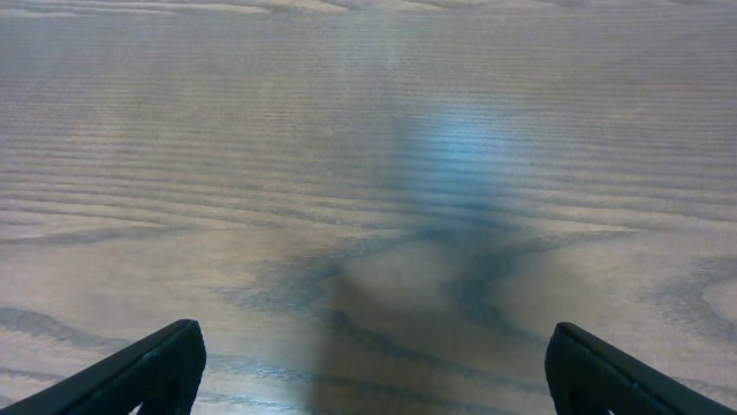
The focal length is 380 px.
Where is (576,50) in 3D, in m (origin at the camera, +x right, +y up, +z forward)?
(0.142, 0.110, 0.257)

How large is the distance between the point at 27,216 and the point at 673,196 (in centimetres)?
38.1

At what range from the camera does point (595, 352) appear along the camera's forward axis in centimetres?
7.6

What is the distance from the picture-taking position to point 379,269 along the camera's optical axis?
0.659ft

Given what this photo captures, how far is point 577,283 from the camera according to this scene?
0.193 metres

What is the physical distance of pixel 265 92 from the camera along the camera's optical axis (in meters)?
0.255

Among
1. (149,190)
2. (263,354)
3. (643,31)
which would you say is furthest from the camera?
(643,31)

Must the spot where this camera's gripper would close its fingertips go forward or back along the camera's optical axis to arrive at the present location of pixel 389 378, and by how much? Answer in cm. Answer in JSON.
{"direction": "forward", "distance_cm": 8.4}

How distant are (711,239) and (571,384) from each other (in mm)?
180

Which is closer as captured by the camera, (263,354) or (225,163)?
(263,354)

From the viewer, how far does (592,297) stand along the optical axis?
0.189 m

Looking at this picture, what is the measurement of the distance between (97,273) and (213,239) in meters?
0.067

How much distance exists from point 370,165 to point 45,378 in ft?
0.662

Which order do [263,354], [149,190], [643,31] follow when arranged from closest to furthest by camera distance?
[263,354] < [149,190] < [643,31]

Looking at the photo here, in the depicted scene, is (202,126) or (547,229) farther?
(202,126)

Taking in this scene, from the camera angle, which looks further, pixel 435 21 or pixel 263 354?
pixel 435 21

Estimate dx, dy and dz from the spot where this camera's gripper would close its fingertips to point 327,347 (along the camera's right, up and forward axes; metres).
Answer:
(-0.021, -0.035, 0.091)

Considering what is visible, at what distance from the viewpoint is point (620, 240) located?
20.1cm

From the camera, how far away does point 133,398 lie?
0.070 m

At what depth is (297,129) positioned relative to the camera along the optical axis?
24.1 cm

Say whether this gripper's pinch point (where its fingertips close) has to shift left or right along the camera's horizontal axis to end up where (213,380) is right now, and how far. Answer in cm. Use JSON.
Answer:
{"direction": "left", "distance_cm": 7.6}

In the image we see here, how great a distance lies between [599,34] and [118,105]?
1.122 feet

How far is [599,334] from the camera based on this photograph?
7.16 inches

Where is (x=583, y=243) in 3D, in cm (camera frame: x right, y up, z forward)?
(11.4, -1.9, 20.1)

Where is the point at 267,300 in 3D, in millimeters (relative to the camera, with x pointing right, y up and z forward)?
(-55, -48, 197)

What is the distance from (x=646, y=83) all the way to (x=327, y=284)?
242 mm

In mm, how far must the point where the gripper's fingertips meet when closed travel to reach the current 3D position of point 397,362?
97
